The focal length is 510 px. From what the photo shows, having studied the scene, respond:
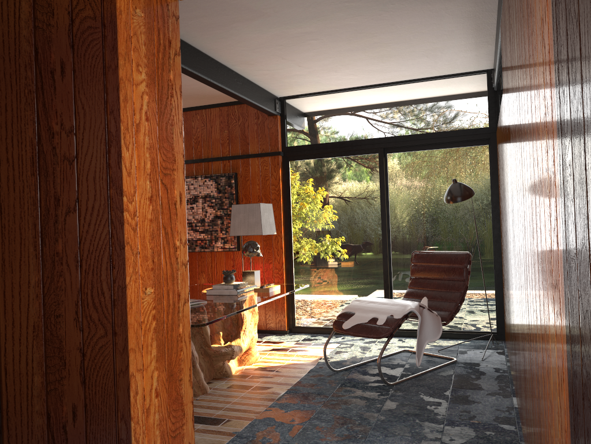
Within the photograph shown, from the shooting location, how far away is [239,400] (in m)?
3.44

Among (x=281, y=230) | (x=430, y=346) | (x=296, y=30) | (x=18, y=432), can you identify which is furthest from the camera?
(x=281, y=230)

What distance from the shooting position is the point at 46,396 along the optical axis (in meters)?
1.18

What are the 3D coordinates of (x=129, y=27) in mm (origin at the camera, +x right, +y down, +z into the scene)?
(-492, -576, 1518)

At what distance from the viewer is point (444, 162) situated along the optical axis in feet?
16.6

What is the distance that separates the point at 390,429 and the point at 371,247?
259 centimetres

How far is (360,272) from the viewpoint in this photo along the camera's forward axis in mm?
5323

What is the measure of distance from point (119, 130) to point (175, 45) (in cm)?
46

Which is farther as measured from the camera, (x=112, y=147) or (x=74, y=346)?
(x=112, y=147)

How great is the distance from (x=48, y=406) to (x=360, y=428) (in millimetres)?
2086

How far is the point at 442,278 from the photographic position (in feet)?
14.7

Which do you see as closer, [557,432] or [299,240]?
[557,432]

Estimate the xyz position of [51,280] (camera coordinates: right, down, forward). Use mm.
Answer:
(-575, 138, 1208)

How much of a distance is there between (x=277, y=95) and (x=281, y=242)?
159 centimetres

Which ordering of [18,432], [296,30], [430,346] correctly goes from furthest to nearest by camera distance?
[430,346]
[296,30]
[18,432]

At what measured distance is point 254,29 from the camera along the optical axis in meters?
3.67

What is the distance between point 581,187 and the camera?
842mm

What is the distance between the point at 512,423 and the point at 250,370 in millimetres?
2038

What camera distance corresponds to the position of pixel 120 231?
1443 millimetres

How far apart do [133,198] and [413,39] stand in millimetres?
3172

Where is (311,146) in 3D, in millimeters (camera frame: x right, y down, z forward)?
(170, -807, 5485)

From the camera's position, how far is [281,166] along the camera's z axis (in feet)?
18.4

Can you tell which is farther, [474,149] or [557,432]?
[474,149]
